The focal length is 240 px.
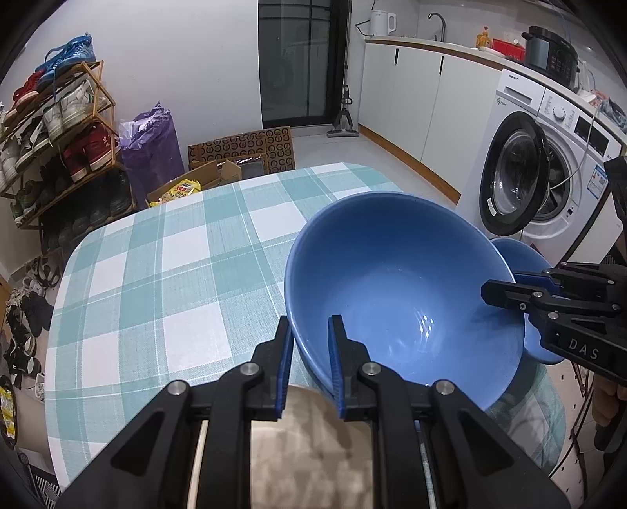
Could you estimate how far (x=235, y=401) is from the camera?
0.060 m

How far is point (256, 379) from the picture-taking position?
2.90 inches

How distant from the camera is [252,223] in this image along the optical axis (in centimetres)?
36.0

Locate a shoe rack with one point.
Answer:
(58, 129)

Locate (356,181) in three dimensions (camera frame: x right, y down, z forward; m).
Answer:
(0.087, -0.154, 0.448)

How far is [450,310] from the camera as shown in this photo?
18.1cm

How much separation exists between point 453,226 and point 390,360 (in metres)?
0.122

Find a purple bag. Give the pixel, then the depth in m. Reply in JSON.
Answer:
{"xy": [151, 148], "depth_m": 0.593}

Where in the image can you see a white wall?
(176, 58)

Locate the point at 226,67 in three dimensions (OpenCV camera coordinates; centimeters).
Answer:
(-35.5, -80.5, 71.6)

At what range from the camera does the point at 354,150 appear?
1.597 meters

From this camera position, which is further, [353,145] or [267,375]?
[353,145]

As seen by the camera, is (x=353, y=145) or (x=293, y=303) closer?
(x=293, y=303)

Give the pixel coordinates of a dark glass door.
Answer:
[301,63]

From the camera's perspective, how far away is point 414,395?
0.067m

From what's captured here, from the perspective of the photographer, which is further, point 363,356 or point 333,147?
point 333,147

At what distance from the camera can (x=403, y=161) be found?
4.894 feet

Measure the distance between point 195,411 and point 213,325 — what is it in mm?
199

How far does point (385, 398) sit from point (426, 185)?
1.528 m

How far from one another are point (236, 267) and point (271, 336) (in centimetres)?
10.8

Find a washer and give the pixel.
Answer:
[540, 172]

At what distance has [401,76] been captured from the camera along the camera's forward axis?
1142mm
